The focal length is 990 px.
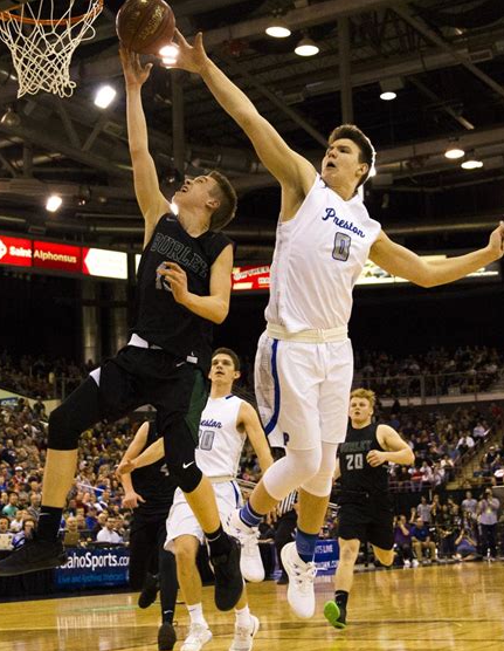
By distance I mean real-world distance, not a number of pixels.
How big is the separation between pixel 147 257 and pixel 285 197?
84 centimetres

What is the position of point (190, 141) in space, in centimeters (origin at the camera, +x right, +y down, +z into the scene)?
(-174, -516, 2763)

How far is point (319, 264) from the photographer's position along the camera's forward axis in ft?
17.7

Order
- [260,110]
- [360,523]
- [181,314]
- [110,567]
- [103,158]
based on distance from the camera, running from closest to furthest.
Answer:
[181,314]
[360,523]
[110,567]
[103,158]
[260,110]

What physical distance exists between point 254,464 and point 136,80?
72.6 ft

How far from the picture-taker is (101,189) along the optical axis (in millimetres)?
23862

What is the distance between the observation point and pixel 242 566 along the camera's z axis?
20.4 feet

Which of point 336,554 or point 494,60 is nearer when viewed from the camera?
point 336,554

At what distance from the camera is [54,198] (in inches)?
880

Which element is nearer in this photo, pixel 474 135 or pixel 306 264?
pixel 306 264

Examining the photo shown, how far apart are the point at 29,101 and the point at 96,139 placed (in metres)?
2.67

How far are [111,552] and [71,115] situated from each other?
28.1ft

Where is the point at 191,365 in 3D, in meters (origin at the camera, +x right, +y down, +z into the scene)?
(-0.33, 0.22, 5.34)

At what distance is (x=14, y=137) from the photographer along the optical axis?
2158cm

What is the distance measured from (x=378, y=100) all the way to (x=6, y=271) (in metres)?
14.2

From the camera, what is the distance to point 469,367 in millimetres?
34404

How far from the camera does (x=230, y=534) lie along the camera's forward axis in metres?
6.72

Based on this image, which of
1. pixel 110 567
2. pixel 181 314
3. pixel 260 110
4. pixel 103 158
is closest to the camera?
pixel 181 314

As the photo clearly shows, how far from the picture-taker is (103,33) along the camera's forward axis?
17.1 metres

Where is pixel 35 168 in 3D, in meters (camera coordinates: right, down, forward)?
(-5.88, -4.28, 26.79)

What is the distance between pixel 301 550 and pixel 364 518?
10.6 feet

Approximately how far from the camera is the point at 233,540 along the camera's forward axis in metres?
6.00

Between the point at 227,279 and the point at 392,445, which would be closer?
the point at 227,279
